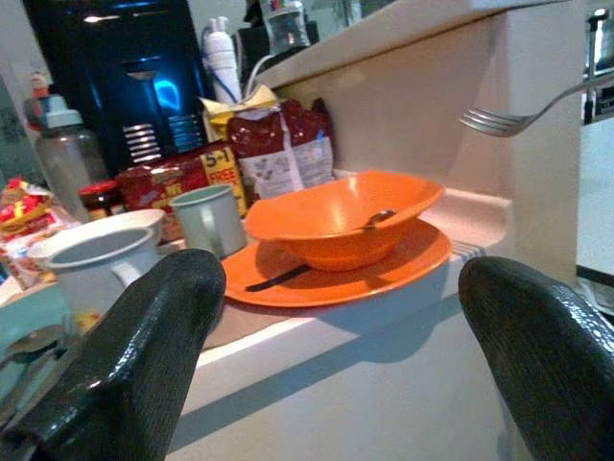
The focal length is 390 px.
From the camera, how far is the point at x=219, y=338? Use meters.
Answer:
0.304 m
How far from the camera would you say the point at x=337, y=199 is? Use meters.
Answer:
0.456 m
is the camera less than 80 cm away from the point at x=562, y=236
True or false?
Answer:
true
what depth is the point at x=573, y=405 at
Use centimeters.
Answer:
6.3 cm
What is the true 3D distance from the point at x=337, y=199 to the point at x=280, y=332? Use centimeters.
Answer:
20.2 cm
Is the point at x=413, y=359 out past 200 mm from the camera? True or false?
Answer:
true
